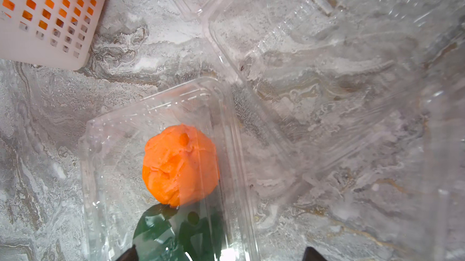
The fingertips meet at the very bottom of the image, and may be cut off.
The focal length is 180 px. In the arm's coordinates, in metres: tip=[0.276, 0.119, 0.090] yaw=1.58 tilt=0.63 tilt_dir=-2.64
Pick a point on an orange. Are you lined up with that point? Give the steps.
Orange: pixel (180, 171)
Spot straight below the gripper: (246, 220)
Offset right in the picture: about -0.039 m
Offset up in the picture: about 0.042 m
Picture right, in the arm's axes = (cos(yaw), sin(yaw)) = (cos(1.58), sin(1.58)) = (-0.009, 1.000)
Picture up, in the arm's axes = (-sin(yaw), cos(yaw)) = (-1.000, -0.009)
Move = offset right * picture right + offset up * picture up = -0.039 * (-0.009, 1.000) + 0.042 * (-1.000, -0.009) = (-0.042, -0.039) m
Target = tip + move = (0.276, 0.119) + (-0.042, -0.039) = (0.234, 0.080) m
Distance to move = sqrt((-0.042)^2 + (-0.039)^2) = 0.057 m
Lined up (within 0.02 m)? 0.057 >= 0.02, so no
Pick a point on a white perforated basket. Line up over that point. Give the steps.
White perforated basket: pixel (33, 30)
Spot straight below the gripper: (246, 220)
Offset right in the picture: about -0.200 m
Offset up in the picture: about 0.172 m
Picture right, in the arm's axes = (cos(yaw), sin(yaw)) = (cos(1.58), sin(1.58)) = (-0.009, 1.000)
Picture up, in the arm's axes = (-sin(yaw), cos(yaw)) = (-1.000, -0.009)
Move = offset right * picture right + offset up * picture up = -0.200 * (-0.009, 1.000) + 0.172 * (-1.000, -0.009) = (-0.170, -0.202) m
Target = tip + move = (0.276, 0.119) + (-0.170, -0.202) = (0.106, -0.083) m
Distance to move = sqrt((-0.170)^2 + (-0.202)^2) = 0.264 m
Lined up before moving (within 0.02 m)? 0.264 >= 0.02, so no
